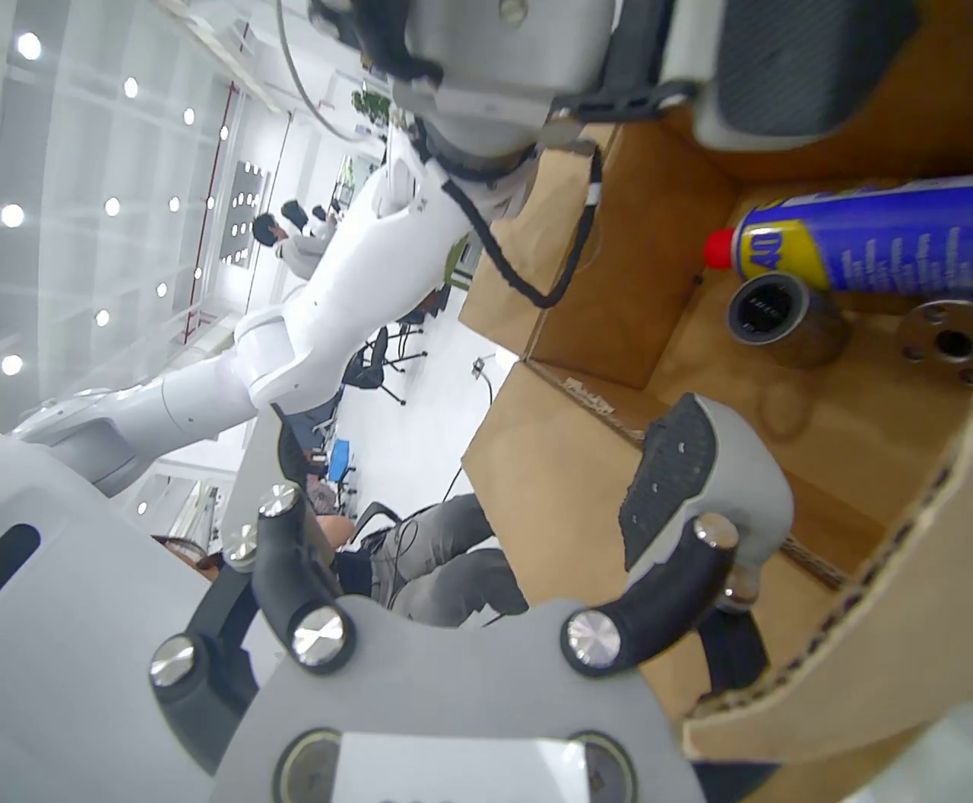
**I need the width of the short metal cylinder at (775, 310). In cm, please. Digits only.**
4.6

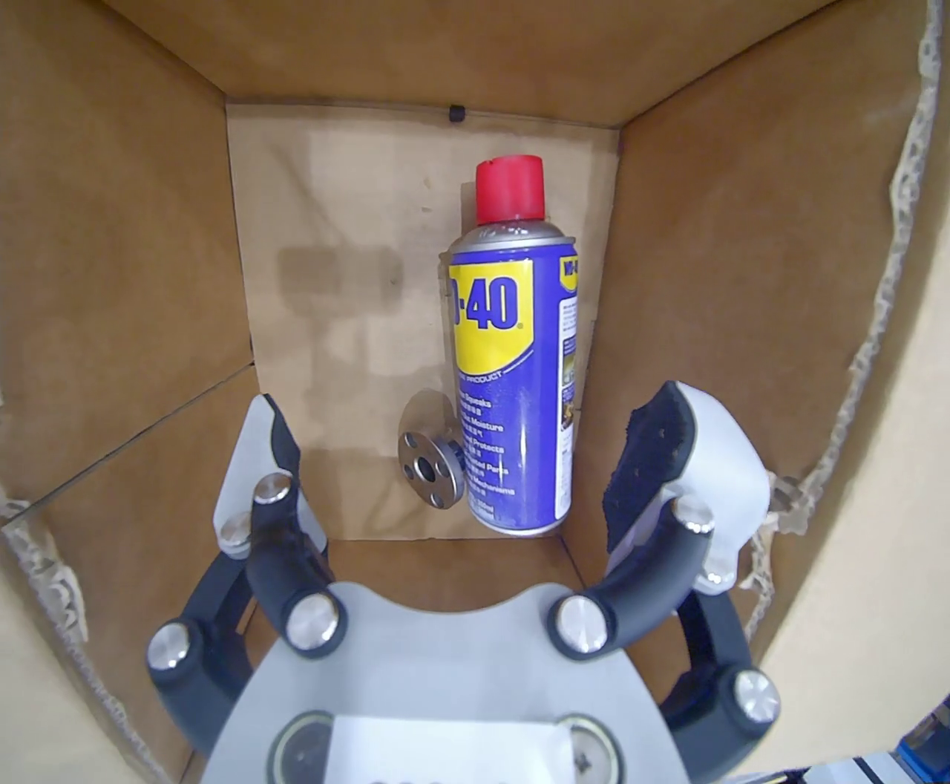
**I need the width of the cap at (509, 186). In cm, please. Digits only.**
3.1

